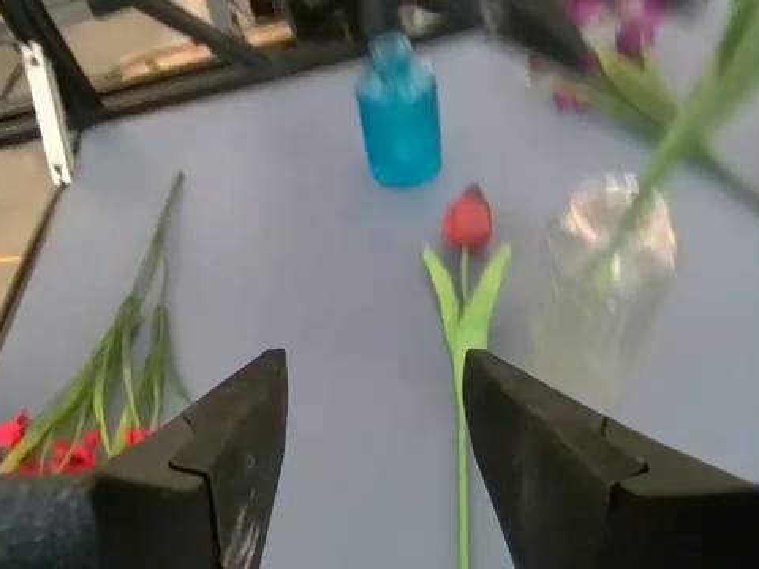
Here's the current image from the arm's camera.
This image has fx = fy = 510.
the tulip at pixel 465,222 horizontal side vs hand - right
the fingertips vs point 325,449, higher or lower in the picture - higher
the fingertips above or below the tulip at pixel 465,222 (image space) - below
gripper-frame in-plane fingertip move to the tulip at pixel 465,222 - right 83 millimetres and down 26 millimetres
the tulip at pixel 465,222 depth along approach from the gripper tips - 250 millimetres
